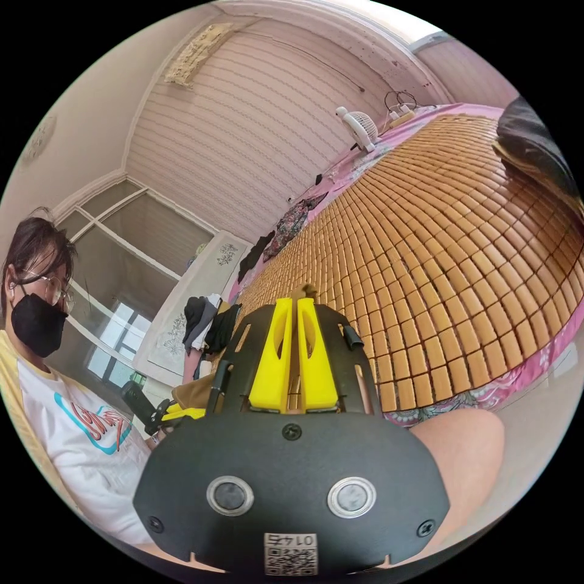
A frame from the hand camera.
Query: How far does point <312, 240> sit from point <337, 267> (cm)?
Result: 32.2 centimeters.
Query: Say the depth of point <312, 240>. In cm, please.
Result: 74.6 centimeters.
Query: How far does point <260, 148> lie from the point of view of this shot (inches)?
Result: 57.1 inches.
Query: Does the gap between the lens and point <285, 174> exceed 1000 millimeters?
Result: Yes.
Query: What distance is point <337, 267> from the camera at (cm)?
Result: 47.6 centimeters.
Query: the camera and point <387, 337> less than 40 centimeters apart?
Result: Yes.
